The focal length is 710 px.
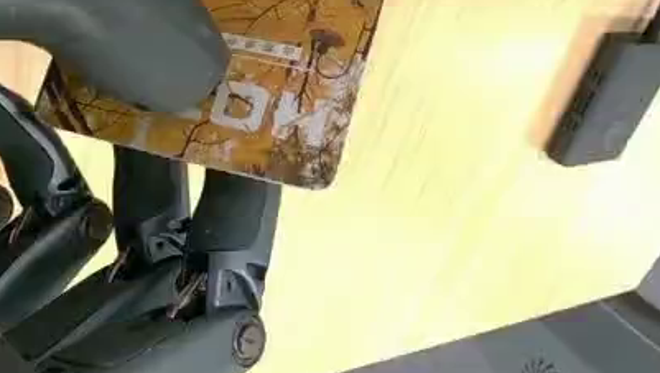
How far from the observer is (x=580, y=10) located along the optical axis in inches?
12.78

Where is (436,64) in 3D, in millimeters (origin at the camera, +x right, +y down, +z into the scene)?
(39, -46, 279)

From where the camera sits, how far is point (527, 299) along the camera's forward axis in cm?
49.6

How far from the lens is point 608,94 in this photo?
1.211 ft

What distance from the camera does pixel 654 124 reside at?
0.45 metres

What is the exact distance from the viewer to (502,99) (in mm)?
327

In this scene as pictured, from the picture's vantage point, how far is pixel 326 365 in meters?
0.38

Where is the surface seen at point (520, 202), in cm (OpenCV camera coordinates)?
(10.0, 0.9, 40.5)

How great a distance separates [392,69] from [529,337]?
4.254 feet

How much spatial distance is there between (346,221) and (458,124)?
6.3 centimetres

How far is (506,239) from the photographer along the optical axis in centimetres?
42.1

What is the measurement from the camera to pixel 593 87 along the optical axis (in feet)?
1.20

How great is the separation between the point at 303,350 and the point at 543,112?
0.533 feet

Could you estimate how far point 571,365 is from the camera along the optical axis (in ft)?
4.62

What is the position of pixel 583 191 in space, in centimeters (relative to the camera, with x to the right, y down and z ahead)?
(14.4, 0.3, 44.4)
